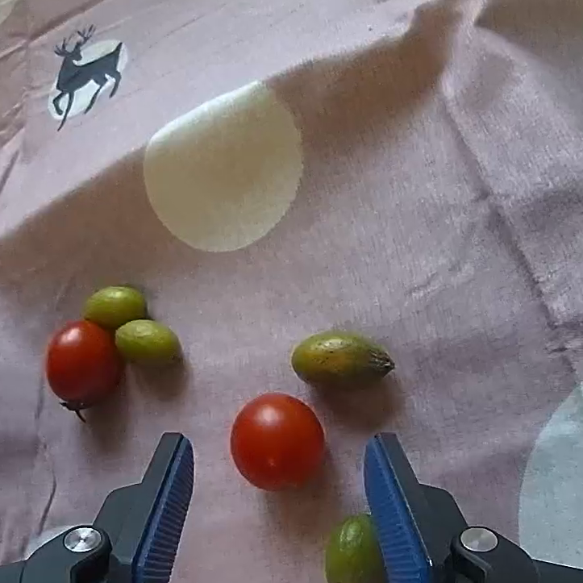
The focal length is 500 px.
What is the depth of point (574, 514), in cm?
9.9
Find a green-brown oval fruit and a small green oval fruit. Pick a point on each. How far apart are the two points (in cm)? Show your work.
Green-brown oval fruit: at (339, 360), depth ≈ 14.2 cm
Small green oval fruit: at (351, 565), depth ≈ 11.8 cm
Offset in the image plane ≈ 5.3 cm
Depth offset = 14.2 - 11.8 = 2.4 cm
Straight-line distance = √(offset in the image plane² + depth offset²) = √(5.3² + 2.4²) = 5.8 cm
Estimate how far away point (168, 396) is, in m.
0.18
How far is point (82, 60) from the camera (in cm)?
30.2
